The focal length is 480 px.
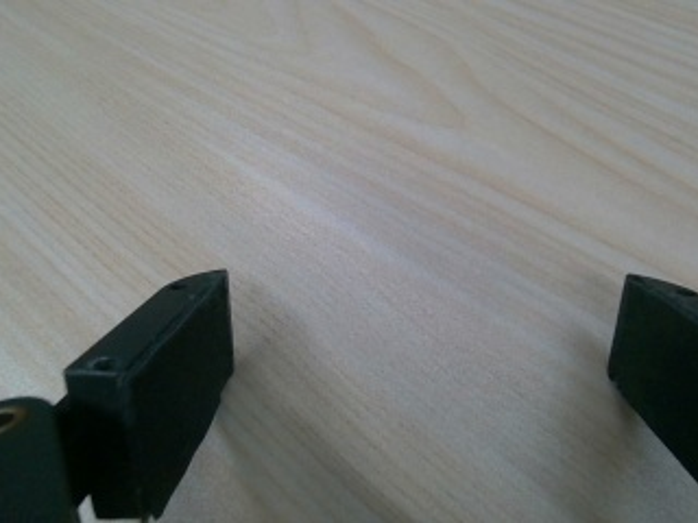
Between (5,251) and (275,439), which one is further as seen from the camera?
(5,251)

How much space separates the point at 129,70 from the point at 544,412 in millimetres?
154

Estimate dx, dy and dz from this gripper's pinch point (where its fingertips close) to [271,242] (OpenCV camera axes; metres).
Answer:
(-0.034, -0.011, 0.008)

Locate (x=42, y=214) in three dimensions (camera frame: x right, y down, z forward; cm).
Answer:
(-8.0, -1.2, 12.8)

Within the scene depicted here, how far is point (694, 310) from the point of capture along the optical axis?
0.219 ft

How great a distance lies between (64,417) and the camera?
6.1 cm

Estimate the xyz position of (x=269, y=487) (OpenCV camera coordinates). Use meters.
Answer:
(-0.015, 0.044, 0.093)

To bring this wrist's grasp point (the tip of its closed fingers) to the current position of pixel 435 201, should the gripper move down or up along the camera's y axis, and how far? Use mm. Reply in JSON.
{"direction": "up", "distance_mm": 22}

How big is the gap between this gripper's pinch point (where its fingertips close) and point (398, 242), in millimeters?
13

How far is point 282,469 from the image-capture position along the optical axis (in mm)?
95

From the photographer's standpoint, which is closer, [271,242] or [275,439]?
[275,439]

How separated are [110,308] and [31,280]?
22 mm

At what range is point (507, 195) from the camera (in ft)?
0.404

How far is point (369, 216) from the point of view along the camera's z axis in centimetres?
12.2

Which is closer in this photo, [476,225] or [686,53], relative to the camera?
[476,225]

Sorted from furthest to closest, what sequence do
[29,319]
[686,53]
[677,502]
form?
1. [686,53]
2. [29,319]
3. [677,502]

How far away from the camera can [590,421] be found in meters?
0.095

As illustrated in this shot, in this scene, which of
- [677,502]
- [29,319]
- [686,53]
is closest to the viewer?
[677,502]

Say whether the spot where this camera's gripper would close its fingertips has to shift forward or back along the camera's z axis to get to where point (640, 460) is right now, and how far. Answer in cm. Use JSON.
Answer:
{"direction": "back", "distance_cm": 2.1}

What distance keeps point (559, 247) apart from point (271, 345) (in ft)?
0.241

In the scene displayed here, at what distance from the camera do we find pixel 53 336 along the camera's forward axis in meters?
0.111

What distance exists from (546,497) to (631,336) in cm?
3.6

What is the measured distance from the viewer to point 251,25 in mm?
161

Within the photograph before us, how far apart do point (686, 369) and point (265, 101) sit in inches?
4.92

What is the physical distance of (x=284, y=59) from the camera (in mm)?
152

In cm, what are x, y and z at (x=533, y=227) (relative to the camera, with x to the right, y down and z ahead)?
(4.7, -0.9, 11.8)

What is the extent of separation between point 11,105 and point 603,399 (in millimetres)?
180
